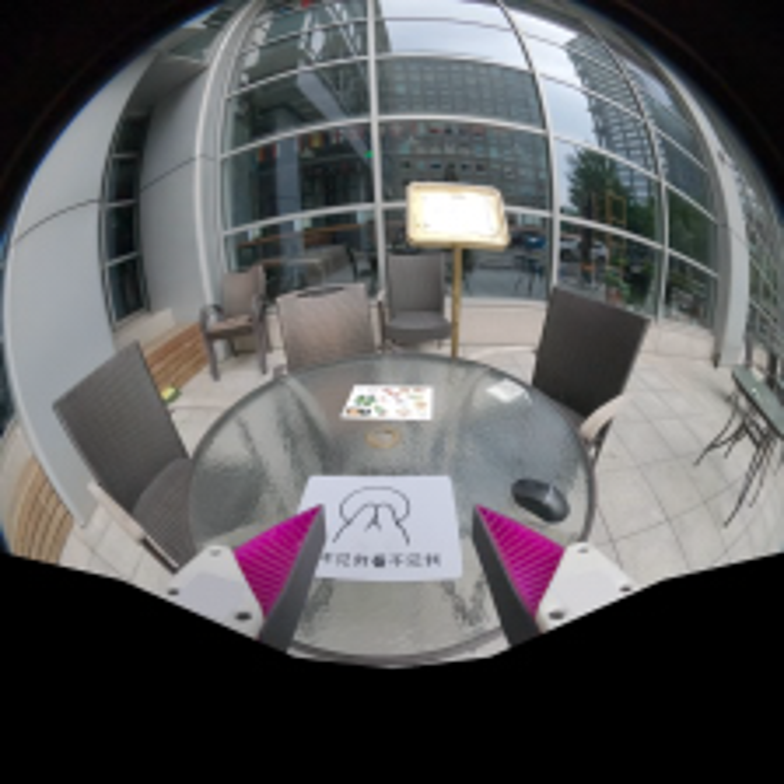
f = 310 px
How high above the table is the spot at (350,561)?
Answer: 0.0 cm
